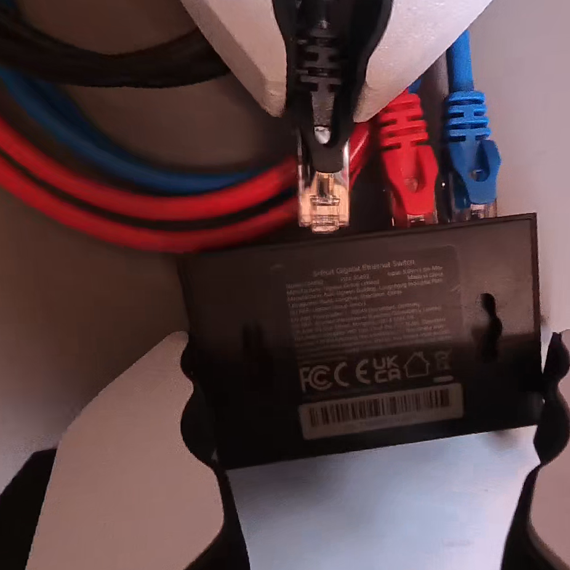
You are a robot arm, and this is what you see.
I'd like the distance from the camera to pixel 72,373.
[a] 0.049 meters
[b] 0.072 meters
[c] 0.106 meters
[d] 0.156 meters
d

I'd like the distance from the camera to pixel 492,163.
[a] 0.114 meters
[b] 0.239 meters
a

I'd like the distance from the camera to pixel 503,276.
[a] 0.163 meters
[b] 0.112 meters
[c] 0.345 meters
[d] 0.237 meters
b

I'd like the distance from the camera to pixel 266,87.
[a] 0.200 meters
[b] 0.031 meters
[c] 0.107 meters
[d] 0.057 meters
c

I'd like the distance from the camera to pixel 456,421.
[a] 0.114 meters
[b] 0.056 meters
a

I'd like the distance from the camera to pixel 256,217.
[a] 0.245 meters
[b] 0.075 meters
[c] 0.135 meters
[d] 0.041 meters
c

